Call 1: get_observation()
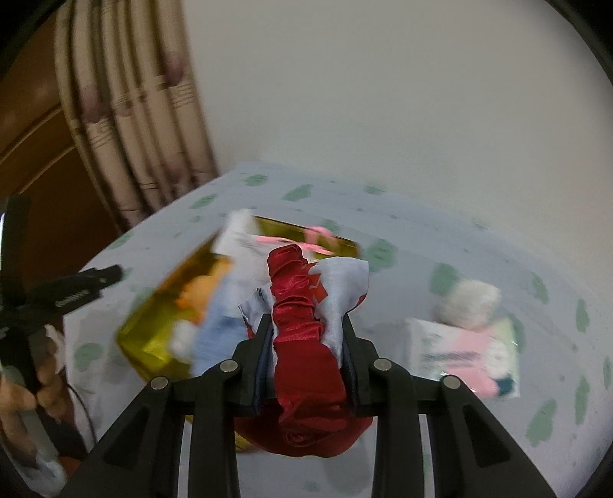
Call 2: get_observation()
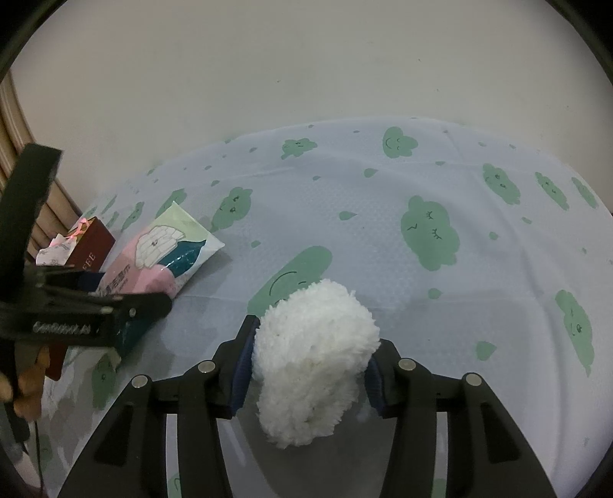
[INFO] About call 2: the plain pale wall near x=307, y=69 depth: 22 centimetres
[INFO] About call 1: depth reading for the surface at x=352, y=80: 27 centimetres
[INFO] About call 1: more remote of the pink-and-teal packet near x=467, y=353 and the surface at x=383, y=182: The surface at x=383, y=182
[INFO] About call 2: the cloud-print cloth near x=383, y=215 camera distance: 16 centimetres
